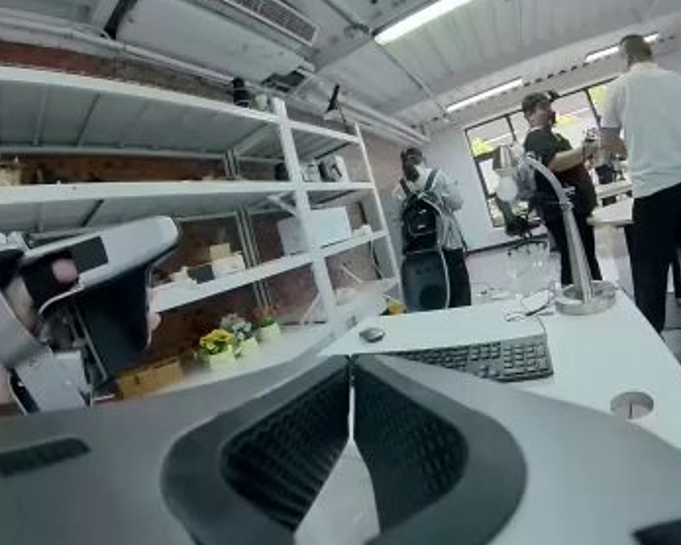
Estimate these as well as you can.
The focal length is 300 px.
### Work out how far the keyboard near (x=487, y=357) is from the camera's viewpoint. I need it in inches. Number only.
21.9

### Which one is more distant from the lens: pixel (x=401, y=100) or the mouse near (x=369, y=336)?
pixel (x=401, y=100)

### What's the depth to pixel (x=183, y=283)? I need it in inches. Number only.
43.9

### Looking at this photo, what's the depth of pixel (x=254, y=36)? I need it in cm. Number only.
160.1

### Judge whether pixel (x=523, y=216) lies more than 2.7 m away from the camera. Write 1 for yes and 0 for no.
1

